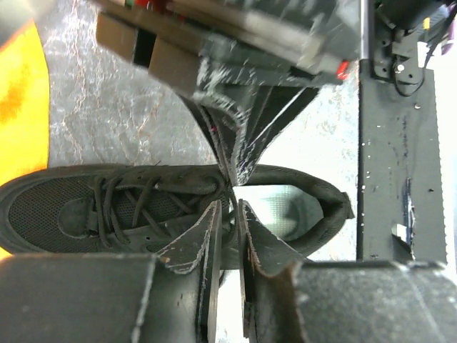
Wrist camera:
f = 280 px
Measured against the claw, the shoe seen at (102, 207) lies left.
The approach depth from the fingertips to the shoe seen at (102, 207) is about 0.9 inches.
